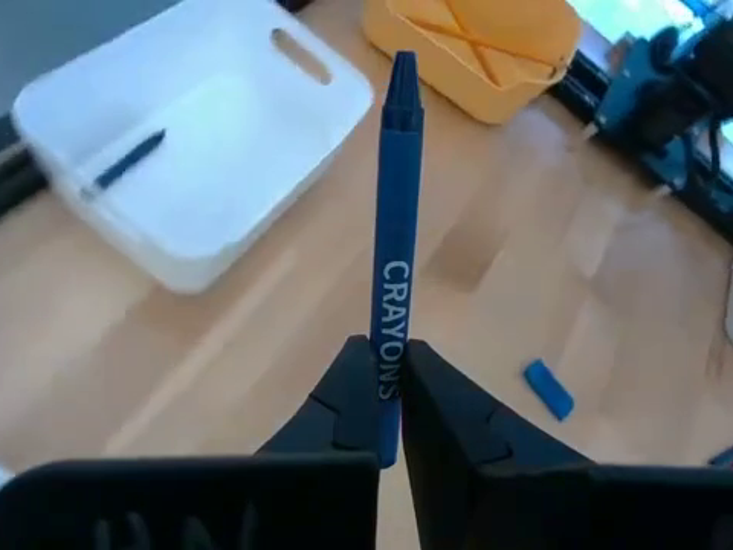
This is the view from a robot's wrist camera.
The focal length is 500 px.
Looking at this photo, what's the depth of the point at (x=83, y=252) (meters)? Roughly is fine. Depth: 0.32 meters.
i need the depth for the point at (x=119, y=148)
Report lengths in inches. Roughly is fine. Close to 14 inches.
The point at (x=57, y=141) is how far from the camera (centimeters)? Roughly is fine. Somewhere near 30 centimeters.
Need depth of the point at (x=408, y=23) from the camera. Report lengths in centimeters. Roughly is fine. It's about 45 centimeters away.
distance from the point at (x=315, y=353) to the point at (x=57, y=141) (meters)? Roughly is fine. My estimate is 0.22 meters.
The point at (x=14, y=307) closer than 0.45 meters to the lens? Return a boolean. true
